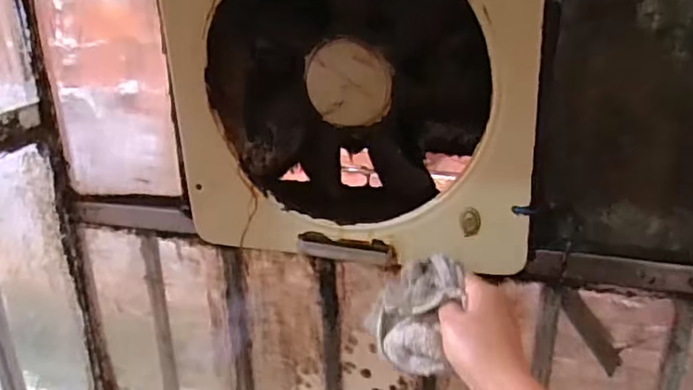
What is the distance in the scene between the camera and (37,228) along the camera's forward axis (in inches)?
24.31

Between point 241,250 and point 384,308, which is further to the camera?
point 241,250

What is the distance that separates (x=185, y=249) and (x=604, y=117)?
0.430m

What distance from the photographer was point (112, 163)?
0.635 meters

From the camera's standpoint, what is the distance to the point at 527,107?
46.5 centimetres

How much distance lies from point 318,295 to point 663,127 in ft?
1.138

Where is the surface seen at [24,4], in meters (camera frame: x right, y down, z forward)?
(-0.316, -0.187, 0.569)

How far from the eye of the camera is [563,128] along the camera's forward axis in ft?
1.693

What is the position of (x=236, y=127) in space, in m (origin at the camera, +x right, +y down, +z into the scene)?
(-0.112, -0.068, 0.595)

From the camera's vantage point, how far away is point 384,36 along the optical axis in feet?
1.764

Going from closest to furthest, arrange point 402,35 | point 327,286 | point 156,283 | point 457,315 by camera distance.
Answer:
point 457,315 → point 402,35 → point 327,286 → point 156,283

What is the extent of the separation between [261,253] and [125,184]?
0.560 ft

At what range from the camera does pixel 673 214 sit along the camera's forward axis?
50.5 cm

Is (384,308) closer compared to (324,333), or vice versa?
(384,308)

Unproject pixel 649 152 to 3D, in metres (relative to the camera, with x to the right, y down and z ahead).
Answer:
(0.247, -0.035, 0.495)

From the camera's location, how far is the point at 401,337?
47.6 centimetres

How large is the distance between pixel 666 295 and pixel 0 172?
615 millimetres

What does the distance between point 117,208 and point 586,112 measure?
48.2 cm

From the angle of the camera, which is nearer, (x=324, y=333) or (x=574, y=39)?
(x=574, y=39)

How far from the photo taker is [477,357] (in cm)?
41.5

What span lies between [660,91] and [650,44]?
1.48 inches

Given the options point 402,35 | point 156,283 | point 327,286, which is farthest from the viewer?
point 156,283

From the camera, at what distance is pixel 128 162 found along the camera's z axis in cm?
63.1
